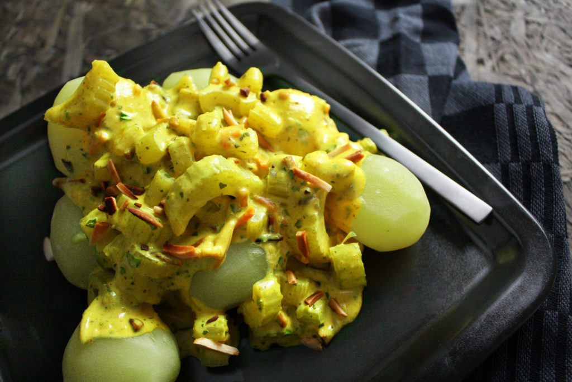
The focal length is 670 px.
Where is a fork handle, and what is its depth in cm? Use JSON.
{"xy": [405, 158], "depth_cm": 34.2}
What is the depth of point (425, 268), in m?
0.331
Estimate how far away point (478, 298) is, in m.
0.320
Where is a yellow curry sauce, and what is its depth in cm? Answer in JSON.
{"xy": [210, 206], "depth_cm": 30.1}
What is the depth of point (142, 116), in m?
0.317
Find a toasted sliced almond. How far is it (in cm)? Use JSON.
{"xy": [216, 346], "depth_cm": 29.6}
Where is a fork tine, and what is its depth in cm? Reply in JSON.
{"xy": [214, 39], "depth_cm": 39.7}
